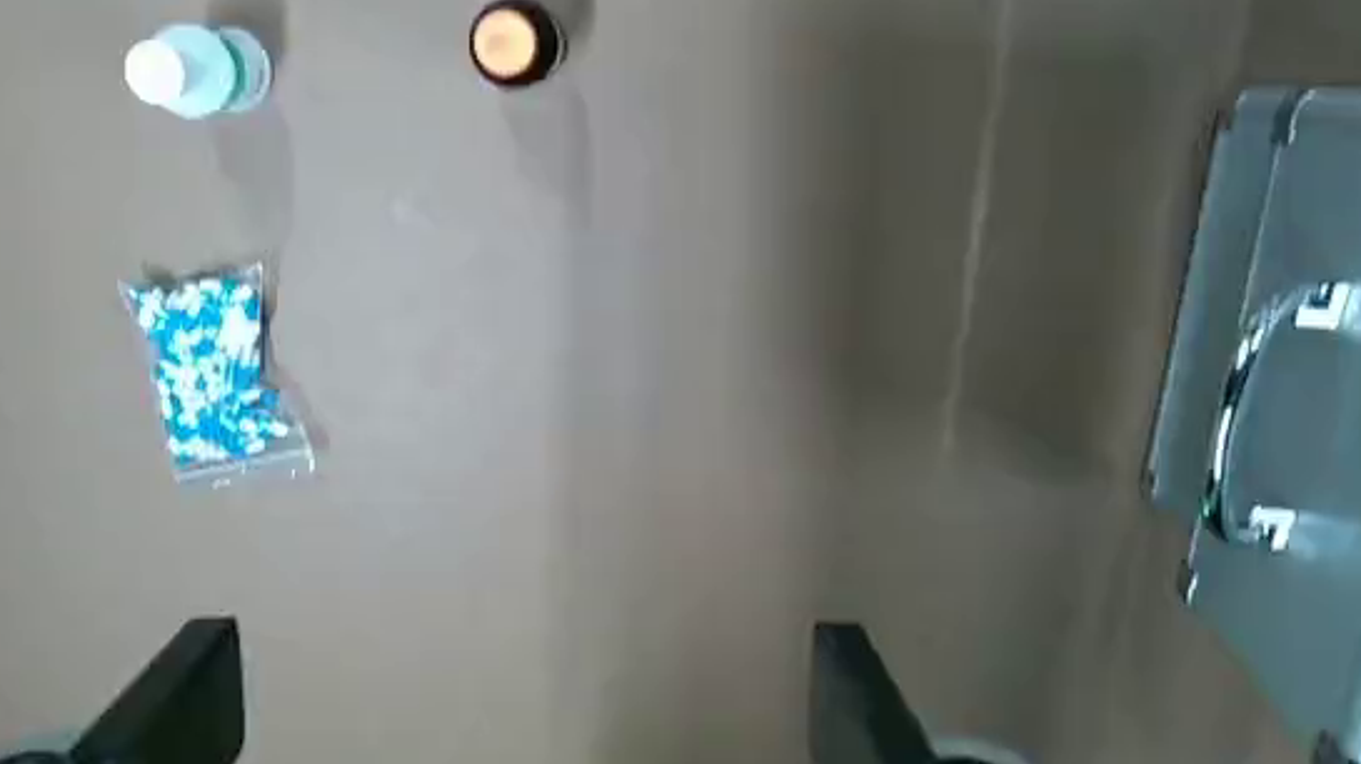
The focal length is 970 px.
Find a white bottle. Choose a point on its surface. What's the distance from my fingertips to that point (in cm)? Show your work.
Where the fingertips would meet: pixel (532, 637), depth ≈ 15.6 cm
White bottle: pixel (193, 71), depth ≈ 47.1 cm
Forward = object depth - fingertip depth = 47.1 - 15.6 = 31.5 cm
Right of the fingertips ≈ -18.2 cm
Down from the fingertips ≈ -17.4 cm
Total distance = √(forward² + right² + down²) = √(31.5² + (-18.2)² + (-17.4)²) = 40.3 cm
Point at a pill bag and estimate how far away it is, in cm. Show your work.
Position in the image: (233, 428)
Edge pixels: (191, 277), (243, 473)
Span in pixels = √((243 - 191)² + (473 - 277)²) = 203 px
Physical span ≈ 12.8 cm
Distance = focal length · physical span / span in pixels = 970 · 12.8 / 203 = 61.2 cm
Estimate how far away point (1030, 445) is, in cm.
59.0
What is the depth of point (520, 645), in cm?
64.2
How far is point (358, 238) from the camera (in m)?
0.576
